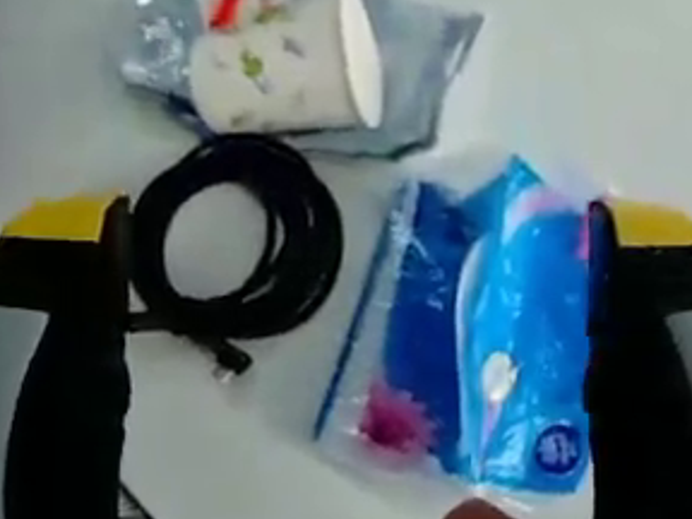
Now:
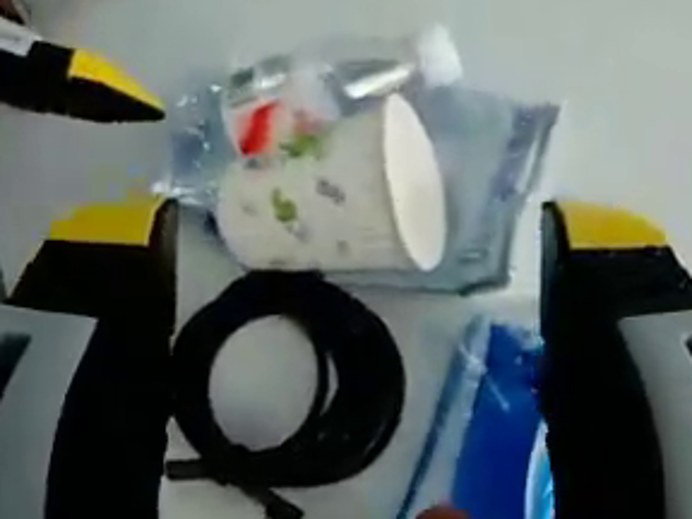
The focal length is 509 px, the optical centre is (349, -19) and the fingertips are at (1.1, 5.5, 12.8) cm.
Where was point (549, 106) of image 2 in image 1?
[475, 16]
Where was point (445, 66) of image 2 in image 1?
out of view
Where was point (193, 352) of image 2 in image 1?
[149, 219]
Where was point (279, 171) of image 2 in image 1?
[249, 34]
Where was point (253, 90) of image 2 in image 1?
out of view
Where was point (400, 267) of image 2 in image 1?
[347, 122]
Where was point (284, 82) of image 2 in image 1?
out of view
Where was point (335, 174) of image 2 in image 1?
[298, 34]
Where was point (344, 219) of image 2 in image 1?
[303, 77]
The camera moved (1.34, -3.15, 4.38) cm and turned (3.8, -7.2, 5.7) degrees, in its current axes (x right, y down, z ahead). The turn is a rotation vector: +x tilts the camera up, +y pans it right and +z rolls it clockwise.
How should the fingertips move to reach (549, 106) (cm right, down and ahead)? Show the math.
In image 1: (475, 16)
Lens distortion: too large to triangulate
Estimated depth ≈ 23.1 cm
Right of the camera ≈ 9.8 cm
Down from the camera ≈ 6.2 cm
From the fingertips = (right, down, depth) - fingertips = (9.8, 6.2, 23.1) - (1.1, 5.5, 12.8) = (8.7, 0.7, 10.3) cm
Between the fingers? no
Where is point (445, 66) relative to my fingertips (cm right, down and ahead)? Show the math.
In image 1: out of view, so can't triangulate
Estimated depth ≈ 24.1 cm
Right of the camera ≈ 4.7 cm
Down from the camera ≈ 4.1 cm
From the fingertips = (right, down, depth) - fingertips = (4.7, 4.1, 24.1) - (1.1, 5.5, 12.8) = (3.6, -1.4, 11.3) cm
Between the fingers? no
